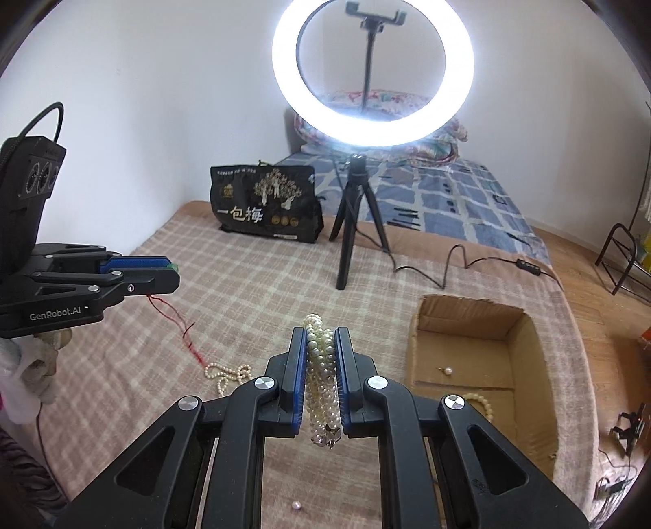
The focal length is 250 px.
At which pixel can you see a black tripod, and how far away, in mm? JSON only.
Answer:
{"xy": [355, 228], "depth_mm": 367}

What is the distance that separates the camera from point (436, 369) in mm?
260

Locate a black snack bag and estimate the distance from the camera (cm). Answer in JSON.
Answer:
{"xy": [265, 209], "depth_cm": 46.1}

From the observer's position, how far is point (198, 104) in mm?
528

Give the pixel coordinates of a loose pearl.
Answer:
(296, 505)

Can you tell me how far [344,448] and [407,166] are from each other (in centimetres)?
100.6

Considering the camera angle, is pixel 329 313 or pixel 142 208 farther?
pixel 142 208

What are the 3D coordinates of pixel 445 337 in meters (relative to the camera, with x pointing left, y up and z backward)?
(-0.165, -0.088, -0.294)

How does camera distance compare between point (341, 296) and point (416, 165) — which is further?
point (416, 165)

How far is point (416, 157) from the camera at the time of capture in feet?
3.025

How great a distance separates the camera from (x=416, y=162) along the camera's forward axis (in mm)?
937

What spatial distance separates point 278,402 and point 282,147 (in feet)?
3.688

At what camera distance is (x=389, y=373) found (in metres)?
0.267

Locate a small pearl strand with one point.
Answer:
(228, 373)

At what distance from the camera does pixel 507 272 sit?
396 millimetres

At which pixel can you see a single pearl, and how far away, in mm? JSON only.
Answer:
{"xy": [448, 370], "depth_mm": 254}

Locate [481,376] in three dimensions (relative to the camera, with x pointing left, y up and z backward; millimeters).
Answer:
(-198, -130, -242)

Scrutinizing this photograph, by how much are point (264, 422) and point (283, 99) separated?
116.4 cm

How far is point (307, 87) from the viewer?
27.1cm

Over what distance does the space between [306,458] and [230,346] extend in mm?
171

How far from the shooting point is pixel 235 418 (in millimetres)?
60

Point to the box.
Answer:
[528,366]

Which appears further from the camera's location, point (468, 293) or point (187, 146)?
point (187, 146)
